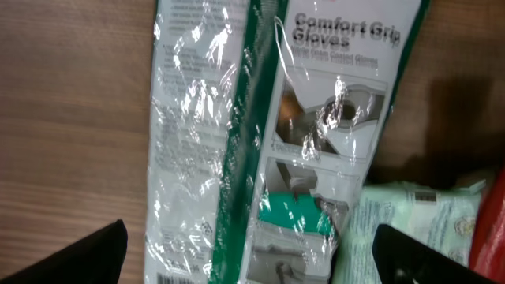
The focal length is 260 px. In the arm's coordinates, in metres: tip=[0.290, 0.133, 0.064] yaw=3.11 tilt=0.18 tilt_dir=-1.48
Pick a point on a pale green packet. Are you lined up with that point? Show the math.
Pale green packet: pixel (432, 214)
Where the gripper would land: (252, 182)
Offset right in the picture ≈ 0.099 m
Offset up in the picture ≈ -0.015 m
Picture right, in the arm's axes = (cos(yaw), sin(yaw)) = (cos(3.11), sin(3.11)) = (-1.000, 0.032)
Picture up, in the arm's axes = (-sin(yaw), cos(yaw)) = (-0.032, -1.000)
Move = offset right · picture right + offset up · picture up = 0.099 · (-1.000, 0.032) + (-0.015) · (-0.032, -1.000) = (-0.099, 0.018) m
Goal = tip + move = (0.290, 0.133) + (-0.099, 0.018) = (0.191, 0.151) m
Length of the move = √((-0.099)² + 0.018²) = 0.101 m
Lined up (within 0.02 m)? 0.101 ≥ 0.02, so no
